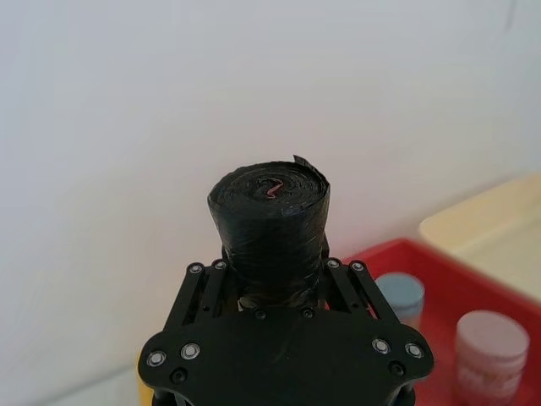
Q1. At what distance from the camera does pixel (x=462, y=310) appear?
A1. 37.9 cm

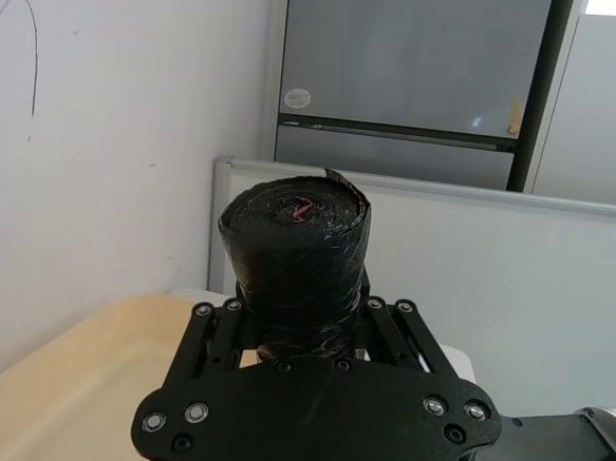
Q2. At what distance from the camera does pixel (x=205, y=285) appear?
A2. 92.6 cm

